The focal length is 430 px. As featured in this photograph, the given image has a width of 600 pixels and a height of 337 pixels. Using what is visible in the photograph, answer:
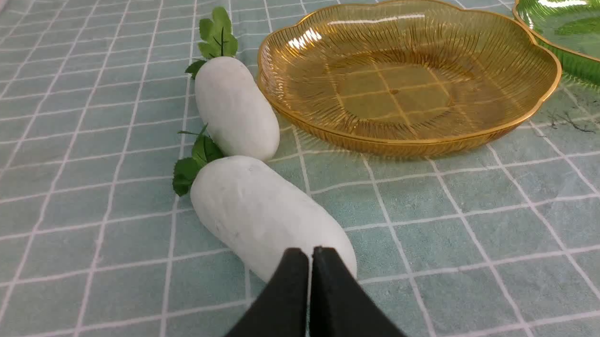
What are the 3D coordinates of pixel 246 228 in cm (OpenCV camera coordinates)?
(-2.8, 3.2, 22.8)

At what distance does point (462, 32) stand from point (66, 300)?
409mm

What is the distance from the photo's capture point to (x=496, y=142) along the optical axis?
0.34 metres

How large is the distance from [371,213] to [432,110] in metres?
0.14

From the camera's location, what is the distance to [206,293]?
0.25 metres

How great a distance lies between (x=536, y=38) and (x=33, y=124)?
0.46 meters

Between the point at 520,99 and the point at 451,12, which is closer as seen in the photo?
the point at 520,99

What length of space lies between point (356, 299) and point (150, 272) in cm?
20.7

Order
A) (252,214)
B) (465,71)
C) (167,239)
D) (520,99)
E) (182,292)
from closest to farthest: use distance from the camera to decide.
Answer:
(252,214), (182,292), (167,239), (520,99), (465,71)

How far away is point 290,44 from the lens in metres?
0.42

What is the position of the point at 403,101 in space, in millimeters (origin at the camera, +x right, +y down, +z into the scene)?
(93, -61, 389)

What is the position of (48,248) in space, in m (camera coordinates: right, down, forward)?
(-0.164, 0.052, 0.282)

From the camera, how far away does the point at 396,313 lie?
23.3 cm

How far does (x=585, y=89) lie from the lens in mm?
377

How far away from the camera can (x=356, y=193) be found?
300 mm

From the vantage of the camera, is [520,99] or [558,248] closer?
[558,248]

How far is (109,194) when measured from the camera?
318 millimetres

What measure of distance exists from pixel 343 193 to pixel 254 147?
70 mm

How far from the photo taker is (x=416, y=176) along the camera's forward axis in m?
0.31

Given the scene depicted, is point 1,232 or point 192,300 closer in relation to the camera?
point 192,300

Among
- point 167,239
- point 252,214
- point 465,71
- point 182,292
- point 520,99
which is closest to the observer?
point 252,214

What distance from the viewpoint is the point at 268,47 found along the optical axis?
402 mm

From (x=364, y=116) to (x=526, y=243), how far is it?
0.17 m
